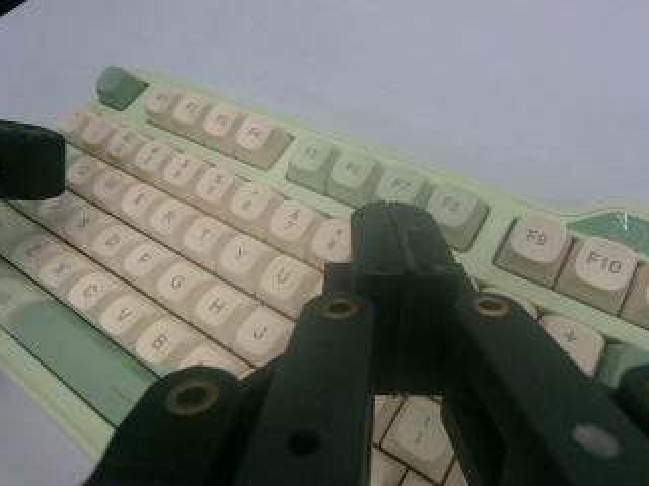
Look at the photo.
Camera-to-keyboard at column 232, row 203 range? (Unit: millimetres) No need to be exact. Answer in JSON.

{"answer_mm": 166}

Is the spot at pixel column 1, row 442 out past 70 mm from the camera? Answer in JSON.

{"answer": true}

Judging from the image, how far is the spot at pixel column 581, row 150 from the keyboard at column 232, row 203? (Unit: millimetres) No need to be exact. Answer in JSON.

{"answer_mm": 152}

